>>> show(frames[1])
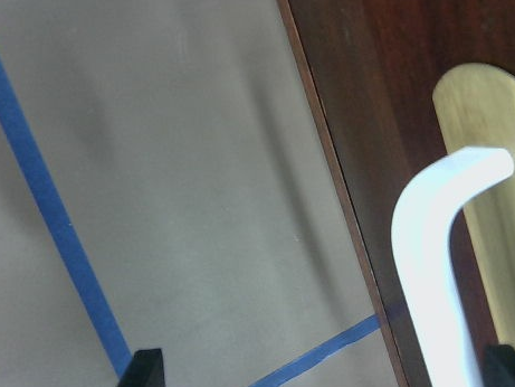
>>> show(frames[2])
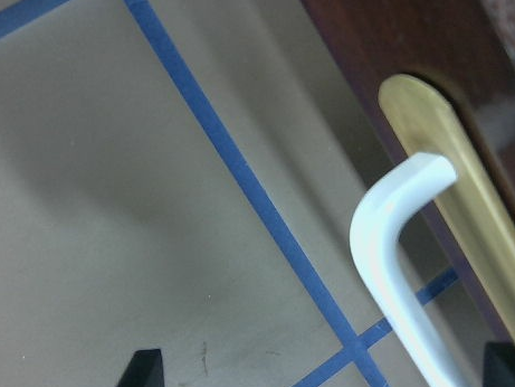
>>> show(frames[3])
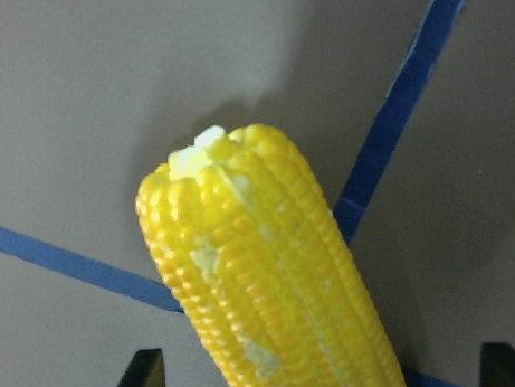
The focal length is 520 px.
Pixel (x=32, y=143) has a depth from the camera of 0.177 meters.
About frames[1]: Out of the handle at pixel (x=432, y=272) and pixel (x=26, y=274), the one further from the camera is pixel (x=26, y=274).
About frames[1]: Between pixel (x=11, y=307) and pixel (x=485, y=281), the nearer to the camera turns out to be pixel (x=485, y=281).
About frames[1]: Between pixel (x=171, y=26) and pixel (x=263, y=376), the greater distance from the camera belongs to pixel (x=263, y=376).
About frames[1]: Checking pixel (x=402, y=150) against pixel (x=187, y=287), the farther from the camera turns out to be pixel (x=187, y=287).
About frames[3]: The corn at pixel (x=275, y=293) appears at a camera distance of 0.135 meters.
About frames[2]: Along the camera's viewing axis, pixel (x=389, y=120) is 0.163 meters out.
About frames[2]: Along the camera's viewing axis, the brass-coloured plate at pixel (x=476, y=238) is 0.156 meters out.
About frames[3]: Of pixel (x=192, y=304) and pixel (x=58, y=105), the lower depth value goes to pixel (x=192, y=304).
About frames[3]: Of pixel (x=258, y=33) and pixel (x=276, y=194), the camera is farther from pixel (x=258, y=33).
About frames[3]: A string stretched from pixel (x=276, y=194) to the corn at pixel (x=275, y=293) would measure 0.025 meters.
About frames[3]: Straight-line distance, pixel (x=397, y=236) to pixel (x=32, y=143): 0.128 meters.
